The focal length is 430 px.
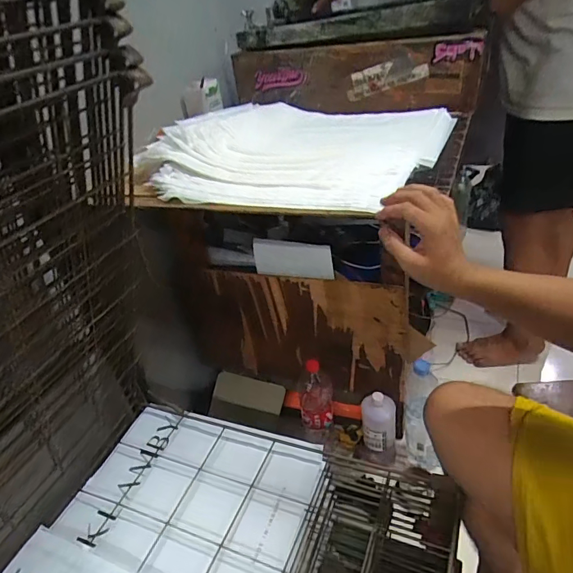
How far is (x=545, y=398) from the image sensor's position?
41.94 inches

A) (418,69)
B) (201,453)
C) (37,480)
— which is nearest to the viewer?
(37,480)

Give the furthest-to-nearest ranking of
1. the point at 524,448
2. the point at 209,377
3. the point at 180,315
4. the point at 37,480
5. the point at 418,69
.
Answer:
the point at 209,377 > the point at 180,315 > the point at 418,69 > the point at 37,480 > the point at 524,448

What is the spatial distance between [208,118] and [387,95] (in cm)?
43.4

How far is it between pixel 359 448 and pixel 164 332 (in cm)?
58.2

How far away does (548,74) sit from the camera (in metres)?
0.82

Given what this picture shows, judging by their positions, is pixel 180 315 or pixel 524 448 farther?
pixel 180 315

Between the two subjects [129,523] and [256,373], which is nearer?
[129,523]

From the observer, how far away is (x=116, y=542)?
68.5cm

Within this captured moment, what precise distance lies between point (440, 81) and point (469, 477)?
30.92 inches

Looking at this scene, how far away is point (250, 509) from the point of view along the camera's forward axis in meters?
0.70

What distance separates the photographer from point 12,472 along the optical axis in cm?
63.7

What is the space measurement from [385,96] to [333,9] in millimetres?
587

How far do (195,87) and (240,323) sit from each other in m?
0.61

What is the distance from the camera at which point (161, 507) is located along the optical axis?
0.72 m

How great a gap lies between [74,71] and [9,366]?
39.5cm

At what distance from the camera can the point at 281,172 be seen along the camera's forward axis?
0.75 metres

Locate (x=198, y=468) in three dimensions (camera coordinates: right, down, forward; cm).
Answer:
(-15.8, 32.6, 76.8)

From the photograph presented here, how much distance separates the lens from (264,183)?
0.73 m

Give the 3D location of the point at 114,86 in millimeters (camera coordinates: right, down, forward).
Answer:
(-190, -221, 475)

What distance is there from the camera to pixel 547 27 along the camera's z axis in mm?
798

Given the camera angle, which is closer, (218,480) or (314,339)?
(218,480)

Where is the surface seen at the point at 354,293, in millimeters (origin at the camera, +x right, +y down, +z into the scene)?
(146, 15, 921)
